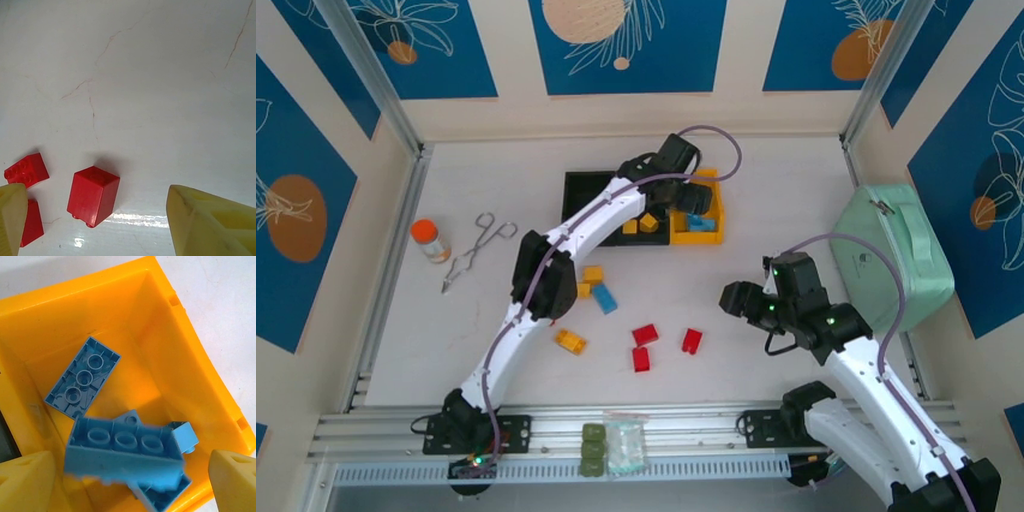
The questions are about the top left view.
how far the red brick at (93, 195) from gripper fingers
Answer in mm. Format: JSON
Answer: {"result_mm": 114}
